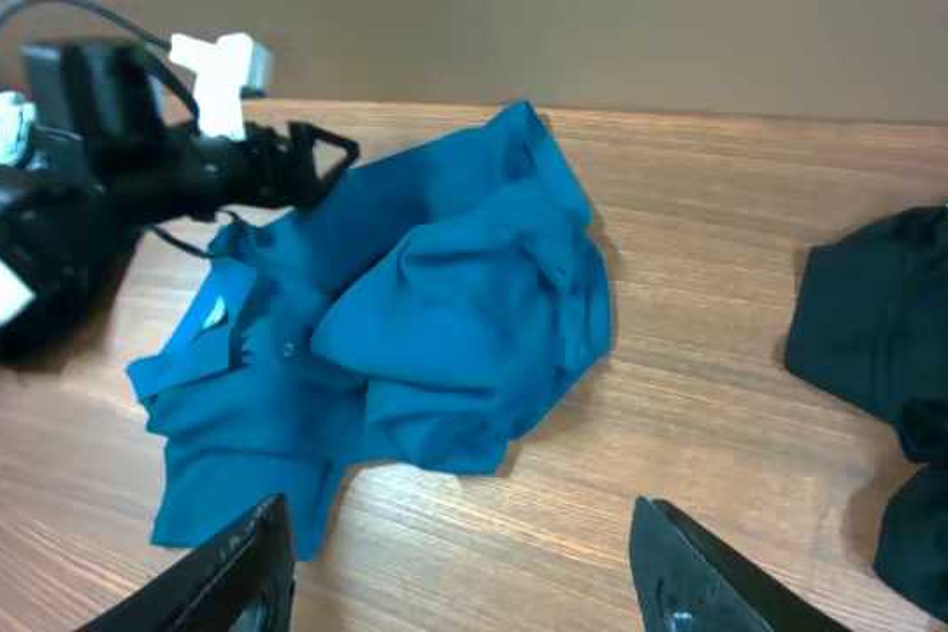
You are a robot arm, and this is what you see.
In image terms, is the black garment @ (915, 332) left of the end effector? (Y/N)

N

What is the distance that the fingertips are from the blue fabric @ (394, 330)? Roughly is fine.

34 centimetres

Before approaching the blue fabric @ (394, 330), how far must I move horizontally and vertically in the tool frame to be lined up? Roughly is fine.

left 6 centimetres; down 12 centimetres

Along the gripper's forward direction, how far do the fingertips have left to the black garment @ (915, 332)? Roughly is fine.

26 centimetres

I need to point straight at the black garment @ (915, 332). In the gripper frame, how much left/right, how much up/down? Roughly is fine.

right 29 centimetres; down 9 centimetres

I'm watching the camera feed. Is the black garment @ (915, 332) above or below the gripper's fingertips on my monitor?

above

